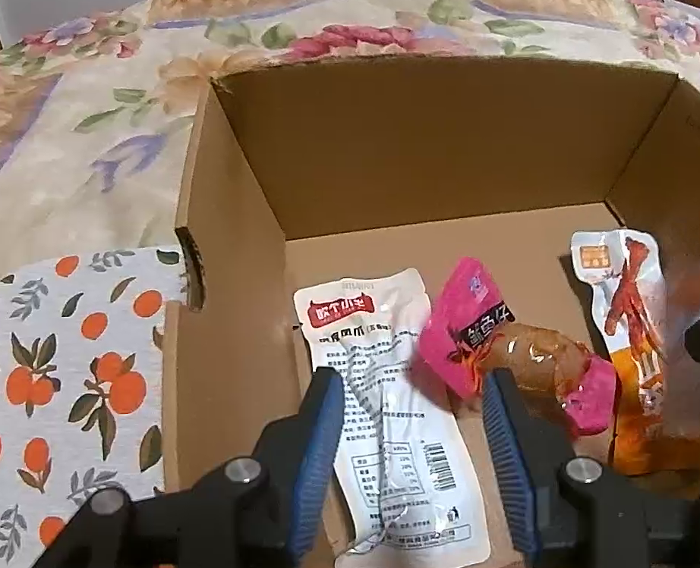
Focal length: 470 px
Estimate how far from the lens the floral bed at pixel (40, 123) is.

44.6 cm

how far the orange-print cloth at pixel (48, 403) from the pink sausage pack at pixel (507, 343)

27.5 cm

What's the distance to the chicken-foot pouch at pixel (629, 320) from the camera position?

25.2 cm

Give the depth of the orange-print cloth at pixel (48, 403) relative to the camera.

24.1 cm

